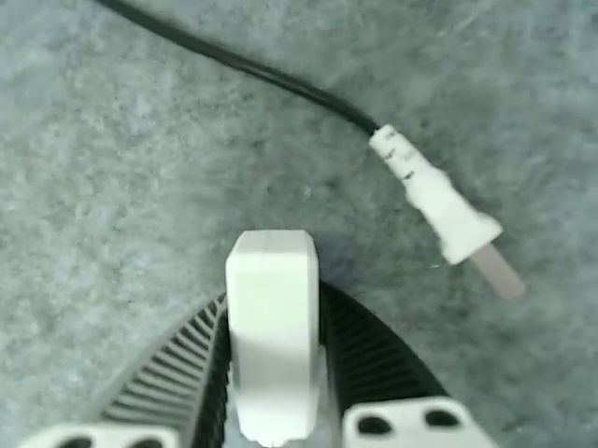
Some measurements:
In this picture, how far from the camera is point (58, 94) in meters? Looks like 0.116 metres.
How far does the camera sit from point (177, 236) in meters? 0.123 metres.
Measure how far point (58, 94) and point (61, 347) are from each other. I need it in meters. 0.075 metres or so.
What depth does the camera see point (183, 267) at in meters? 0.124 metres.
Range to point (593, 291) in meters? I'd say 0.125 metres.
Estimate how far from the lens point (28, 124) is. I need it in meters. It's about 0.118 metres away.
How long would a straight line from point (593, 291) to point (177, 236) be in meters? 0.124 metres
Checking: how far is point (61, 347) from my camera right now in meters? Approximately 0.129 metres.
